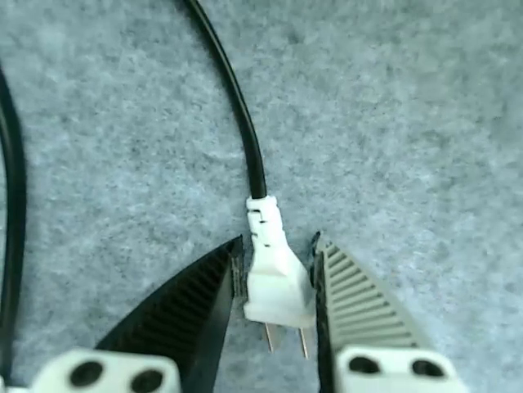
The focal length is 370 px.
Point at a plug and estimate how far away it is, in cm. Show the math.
Pixel: (280, 292)
Opposite edges: (247, 275), (308, 276)
Size in the image = sqrt((308 - 247)^2 + (276 - 275)^2) = 61 px
Actual size: about 2.0 cm
Depth = focal length * actual size / size in the image = 370 * 2.0 / 61 = 12.1 cm
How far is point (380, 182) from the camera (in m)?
0.137
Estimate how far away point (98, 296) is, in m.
0.142
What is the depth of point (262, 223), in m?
0.123
